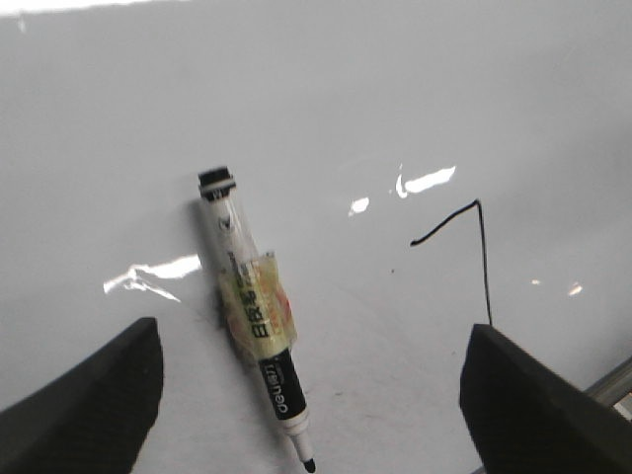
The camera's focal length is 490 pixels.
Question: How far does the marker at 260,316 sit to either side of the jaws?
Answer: 0.022 m left

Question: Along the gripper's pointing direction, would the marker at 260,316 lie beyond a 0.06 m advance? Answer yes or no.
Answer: yes

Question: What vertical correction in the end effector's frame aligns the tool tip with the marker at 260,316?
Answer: 0.037 m down

